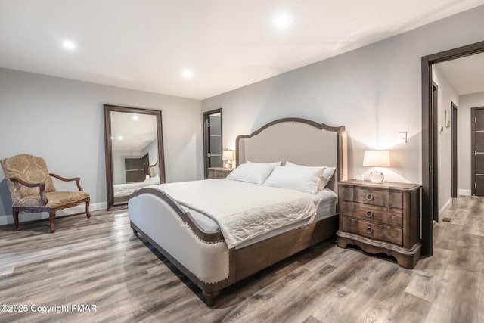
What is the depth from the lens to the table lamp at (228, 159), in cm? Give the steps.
Edges: (228, 149), (228, 168)
True size across the line of sight ≈ 41.4 cm
Size in the image = 168 - 149 = 19 px
Focal length ≈ 240 px
Distance = focal length · true size / size in the image = 240 · 41.4 / 19 = 522.9 cm
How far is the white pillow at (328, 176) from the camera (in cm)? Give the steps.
Edges: (330, 166), (322, 189)
True size across the line of sight ≈ 31.7 cm
Size in the image = √((330 - 322)² + (189 - 166)²) = 24 px
Distance = focal length · true size / size in the image = 240 · 31.7 / 24 = 317.0 cm
